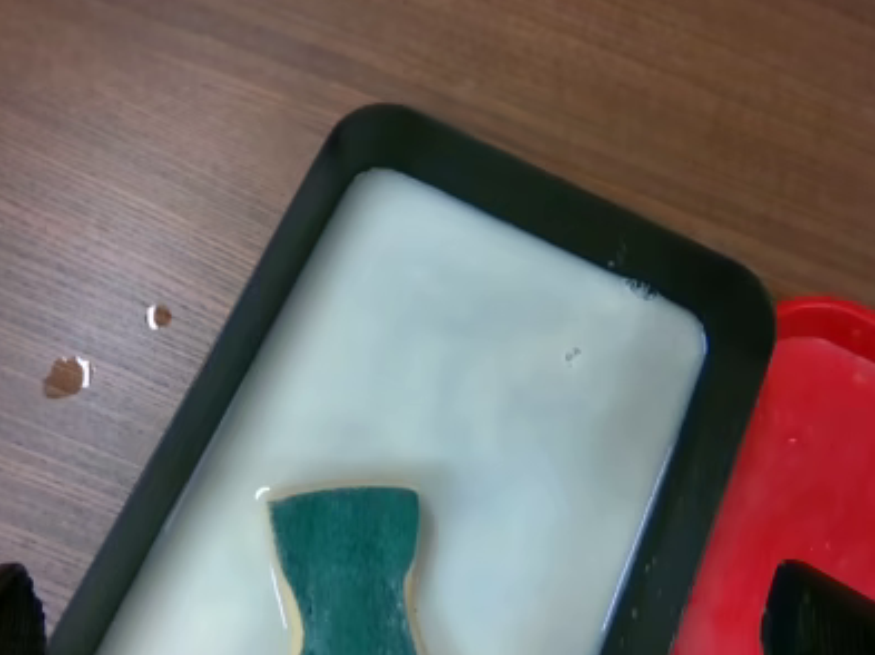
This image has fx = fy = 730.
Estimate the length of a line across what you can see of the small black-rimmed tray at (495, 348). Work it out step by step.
Physical span ≈ 19.1 cm
Edges: (181, 405), (670, 636)
Span in pixels = √((670 - 181)² + (636 - 405)²) = 541 px
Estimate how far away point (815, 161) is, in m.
0.342
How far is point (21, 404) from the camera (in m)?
0.285
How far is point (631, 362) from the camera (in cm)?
30.6
